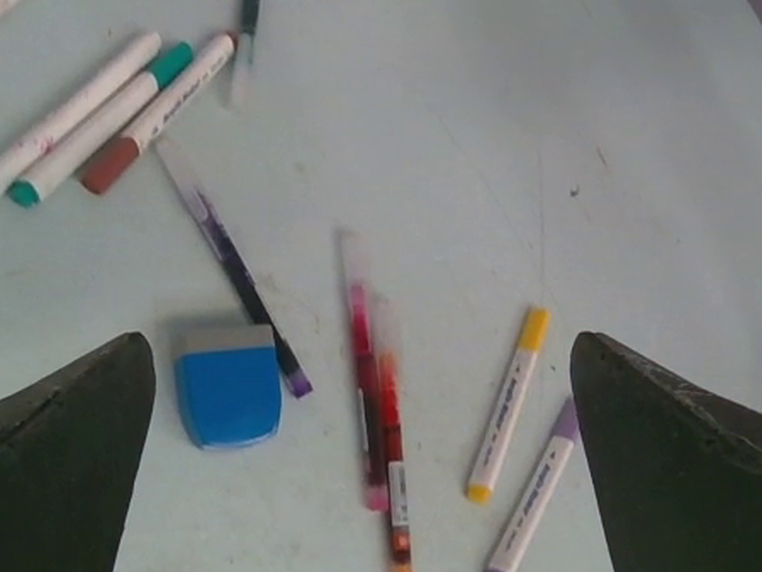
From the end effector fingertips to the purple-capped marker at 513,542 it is 268 millimeters.
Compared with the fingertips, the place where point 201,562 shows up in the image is lower.
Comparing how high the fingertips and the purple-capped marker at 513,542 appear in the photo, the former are higher.
